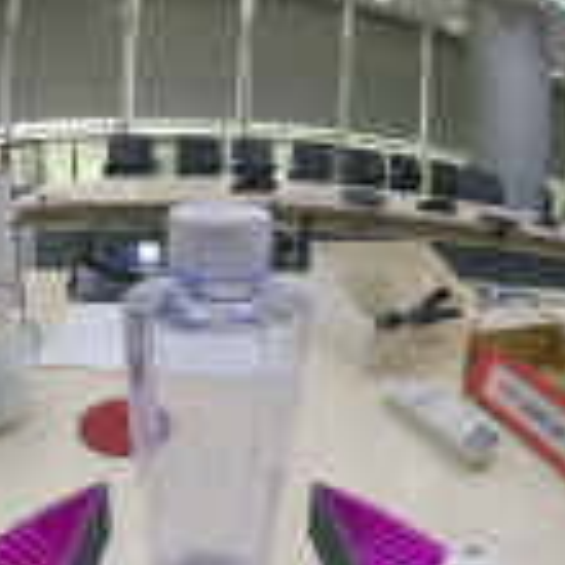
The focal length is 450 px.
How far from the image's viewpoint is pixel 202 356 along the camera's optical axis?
13.0cm

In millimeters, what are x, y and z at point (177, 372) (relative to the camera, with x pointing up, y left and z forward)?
(-27, 32, 132)

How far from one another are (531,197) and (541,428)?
454.2 centimetres

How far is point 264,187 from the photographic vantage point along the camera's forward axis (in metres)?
2.081

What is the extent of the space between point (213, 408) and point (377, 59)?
20.779 ft

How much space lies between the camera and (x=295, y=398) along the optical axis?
0.501ft

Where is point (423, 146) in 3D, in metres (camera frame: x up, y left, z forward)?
(1.986, -2.097, 6.112)

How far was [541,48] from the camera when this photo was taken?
145.78 inches

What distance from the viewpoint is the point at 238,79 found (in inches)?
197.35

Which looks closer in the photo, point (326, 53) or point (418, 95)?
point (326, 53)

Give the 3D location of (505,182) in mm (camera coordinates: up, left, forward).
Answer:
(1059, -2336, 4137)

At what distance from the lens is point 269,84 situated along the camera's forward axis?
516.7 centimetres

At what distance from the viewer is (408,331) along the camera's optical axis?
1.739ft

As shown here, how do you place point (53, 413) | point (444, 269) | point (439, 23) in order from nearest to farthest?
point (53, 413), point (444, 269), point (439, 23)

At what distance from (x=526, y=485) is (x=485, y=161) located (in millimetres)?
4584

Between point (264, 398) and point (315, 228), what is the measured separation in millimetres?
1779

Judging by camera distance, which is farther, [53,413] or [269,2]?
[269,2]

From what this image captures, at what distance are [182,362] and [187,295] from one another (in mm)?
20

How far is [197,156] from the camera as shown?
183.10 inches

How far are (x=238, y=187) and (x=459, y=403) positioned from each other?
5.553 feet

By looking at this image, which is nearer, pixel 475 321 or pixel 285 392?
pixel 285 392

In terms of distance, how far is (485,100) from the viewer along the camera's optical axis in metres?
4.101

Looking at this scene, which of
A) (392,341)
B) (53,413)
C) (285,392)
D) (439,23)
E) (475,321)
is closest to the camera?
(285,392)
